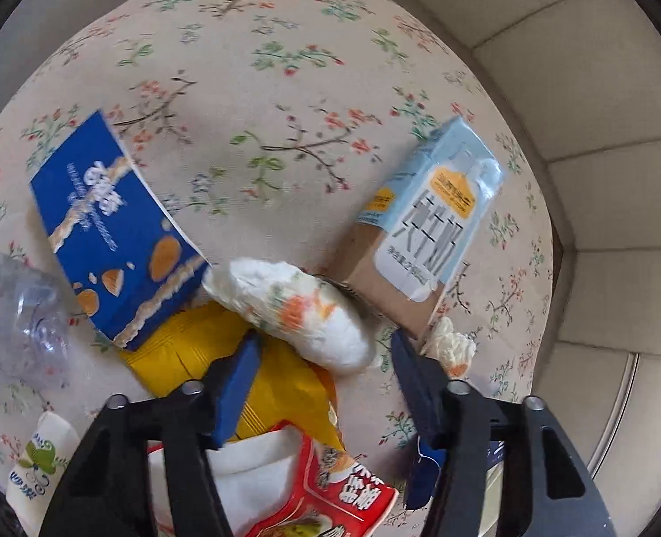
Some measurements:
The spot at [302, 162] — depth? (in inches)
4.9 inches

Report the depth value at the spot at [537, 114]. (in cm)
49.0 centimeters

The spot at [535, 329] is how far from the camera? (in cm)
23.8 centimeters

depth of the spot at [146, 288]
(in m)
0.091 meters

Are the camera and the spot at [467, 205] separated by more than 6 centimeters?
yes

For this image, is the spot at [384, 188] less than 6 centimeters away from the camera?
no

